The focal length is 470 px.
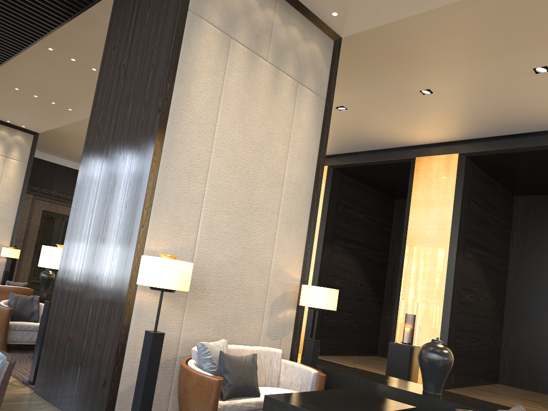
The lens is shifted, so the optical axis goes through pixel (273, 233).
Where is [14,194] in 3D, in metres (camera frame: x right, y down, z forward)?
(-6.12, -0.92, 11.18)

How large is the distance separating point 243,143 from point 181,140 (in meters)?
0.70

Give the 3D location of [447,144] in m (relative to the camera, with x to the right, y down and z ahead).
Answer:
(3.21, -1.65, 8.79)

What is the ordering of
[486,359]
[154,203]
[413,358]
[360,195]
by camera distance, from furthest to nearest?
1. [360,195]
2. [486,359]
3. [413,358]
4. [154,203]

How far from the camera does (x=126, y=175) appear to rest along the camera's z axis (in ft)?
12.7

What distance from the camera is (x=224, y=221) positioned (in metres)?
4.24

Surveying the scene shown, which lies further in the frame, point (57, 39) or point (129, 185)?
point (57, 39)

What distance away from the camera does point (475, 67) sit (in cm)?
603

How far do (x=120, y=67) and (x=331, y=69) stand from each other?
7.60 ft

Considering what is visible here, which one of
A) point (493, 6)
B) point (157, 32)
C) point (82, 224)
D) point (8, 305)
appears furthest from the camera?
point (8, 305)

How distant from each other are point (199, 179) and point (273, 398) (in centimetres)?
191

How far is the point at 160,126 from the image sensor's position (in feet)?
12.2

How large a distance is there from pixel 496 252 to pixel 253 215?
7238mm

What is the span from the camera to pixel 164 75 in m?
3.77

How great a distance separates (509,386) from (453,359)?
691 cm

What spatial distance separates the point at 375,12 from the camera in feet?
16.0

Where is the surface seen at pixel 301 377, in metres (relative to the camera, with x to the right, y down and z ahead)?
(0.25, 1.32, 4.36)

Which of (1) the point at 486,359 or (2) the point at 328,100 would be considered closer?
(2) the point at 328,100

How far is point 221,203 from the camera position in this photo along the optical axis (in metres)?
4.20

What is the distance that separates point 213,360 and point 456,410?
185 cm

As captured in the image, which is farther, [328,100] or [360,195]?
[360,195]

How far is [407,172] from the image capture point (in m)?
10.1

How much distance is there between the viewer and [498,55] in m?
5.69
